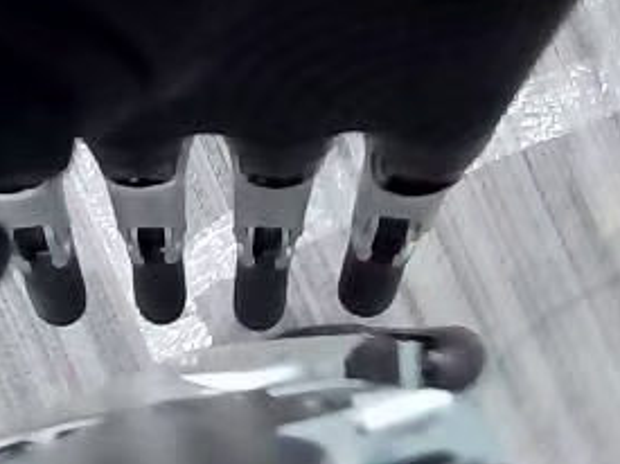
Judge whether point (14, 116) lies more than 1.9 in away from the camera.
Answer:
yep
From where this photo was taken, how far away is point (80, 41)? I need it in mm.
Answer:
around 64 mm
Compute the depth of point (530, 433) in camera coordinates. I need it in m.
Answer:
around 0.639 m
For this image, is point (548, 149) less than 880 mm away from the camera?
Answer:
yep
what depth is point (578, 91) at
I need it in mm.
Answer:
around 662 mm
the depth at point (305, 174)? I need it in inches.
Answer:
around 4.9 in
